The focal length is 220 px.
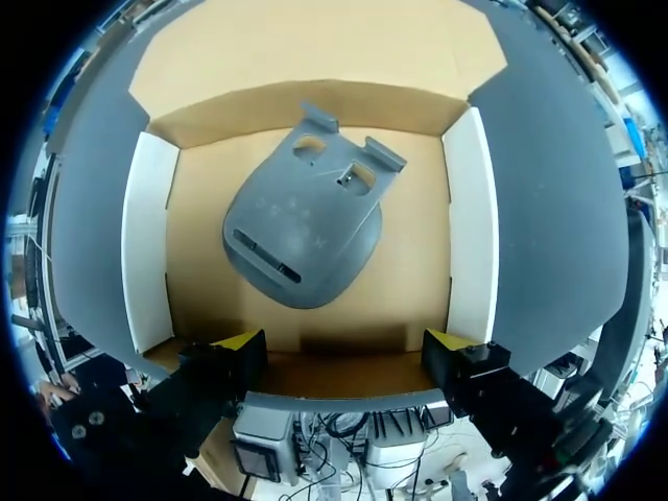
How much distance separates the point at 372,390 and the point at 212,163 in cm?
16.4

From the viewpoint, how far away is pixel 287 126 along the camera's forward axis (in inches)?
4.61

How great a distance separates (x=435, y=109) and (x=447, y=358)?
128 mm

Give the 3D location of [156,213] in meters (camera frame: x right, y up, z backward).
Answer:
(-0.132, 0.032, -0.111)

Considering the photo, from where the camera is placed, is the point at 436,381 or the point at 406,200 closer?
the point at 436,381

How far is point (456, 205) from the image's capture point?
0.117 metres

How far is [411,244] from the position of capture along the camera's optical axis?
0.123 meters

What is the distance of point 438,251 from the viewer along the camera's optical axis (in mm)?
124

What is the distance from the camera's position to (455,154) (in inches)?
4.39

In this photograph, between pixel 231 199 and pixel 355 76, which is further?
pixel 231 199

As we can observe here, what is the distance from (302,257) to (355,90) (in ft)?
0.298

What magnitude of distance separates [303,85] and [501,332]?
0.204 metres

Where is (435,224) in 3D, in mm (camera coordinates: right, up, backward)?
(55, 20, -123)

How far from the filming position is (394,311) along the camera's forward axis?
0.124 metres

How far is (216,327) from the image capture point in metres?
0.123

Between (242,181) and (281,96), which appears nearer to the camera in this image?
(281,96)

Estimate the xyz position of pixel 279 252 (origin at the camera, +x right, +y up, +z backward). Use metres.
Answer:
(-0.032, 0.003, -0.106)

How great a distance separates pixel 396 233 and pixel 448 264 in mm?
39

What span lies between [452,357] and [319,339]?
7.7cm

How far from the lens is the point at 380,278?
0.124 meters

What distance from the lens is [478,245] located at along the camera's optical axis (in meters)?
0.100
